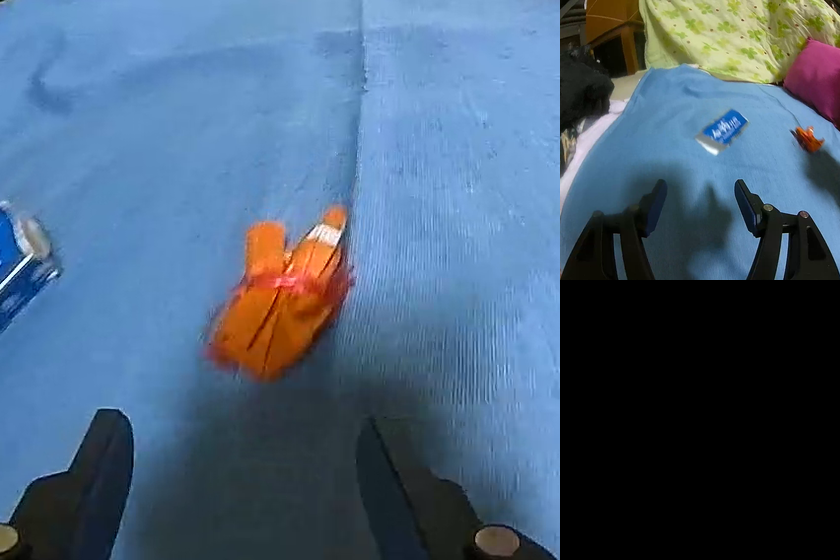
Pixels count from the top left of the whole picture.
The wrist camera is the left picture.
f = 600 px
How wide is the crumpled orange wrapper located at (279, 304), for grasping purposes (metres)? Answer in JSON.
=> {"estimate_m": 0.037}
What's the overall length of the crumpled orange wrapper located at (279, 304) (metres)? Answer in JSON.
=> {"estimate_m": 0.056}
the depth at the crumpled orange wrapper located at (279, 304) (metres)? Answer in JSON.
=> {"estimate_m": 0.202}
